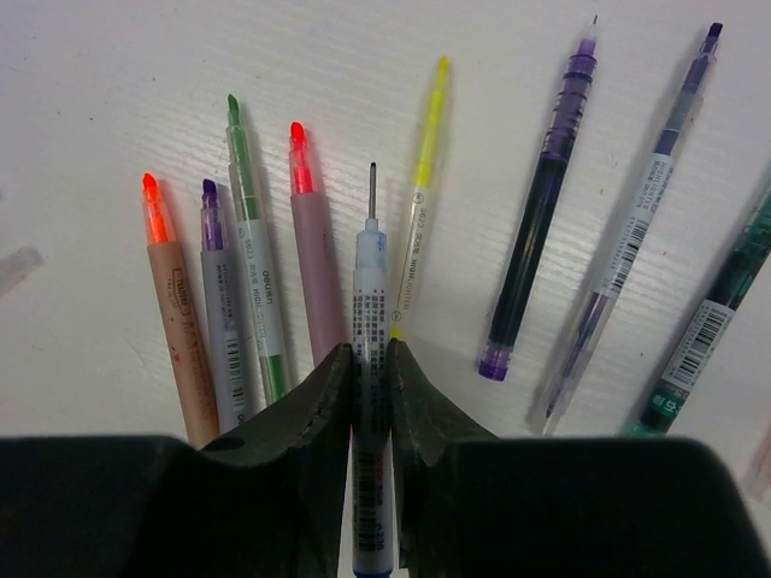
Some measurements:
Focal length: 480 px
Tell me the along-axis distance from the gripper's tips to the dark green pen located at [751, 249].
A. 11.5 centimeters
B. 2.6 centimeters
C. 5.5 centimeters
B
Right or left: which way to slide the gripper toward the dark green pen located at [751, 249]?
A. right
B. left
A
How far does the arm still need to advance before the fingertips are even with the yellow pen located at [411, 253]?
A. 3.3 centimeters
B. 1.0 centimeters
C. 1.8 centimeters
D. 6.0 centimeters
A
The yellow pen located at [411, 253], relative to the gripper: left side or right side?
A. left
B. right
B
